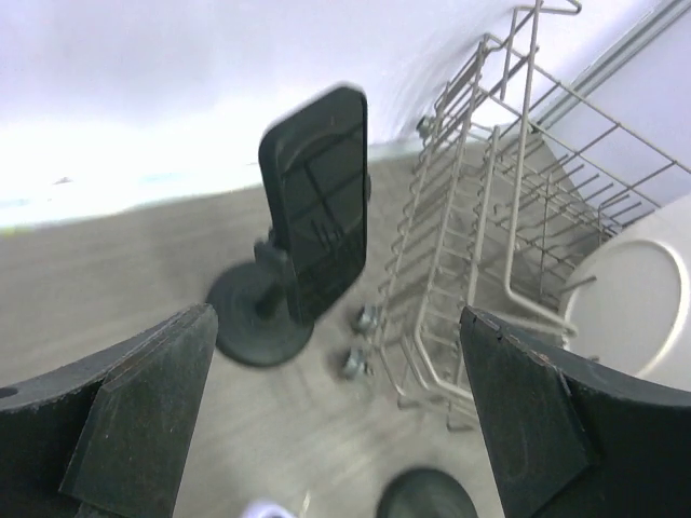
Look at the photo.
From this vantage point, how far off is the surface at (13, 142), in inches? 13.7 in
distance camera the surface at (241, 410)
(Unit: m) 0.391 m
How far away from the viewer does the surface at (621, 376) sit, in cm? 8.2 cm
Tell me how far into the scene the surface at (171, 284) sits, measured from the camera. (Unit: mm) 413 mm
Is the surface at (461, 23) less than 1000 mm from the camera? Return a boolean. true
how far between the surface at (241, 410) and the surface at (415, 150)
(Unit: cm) 43.9 cm
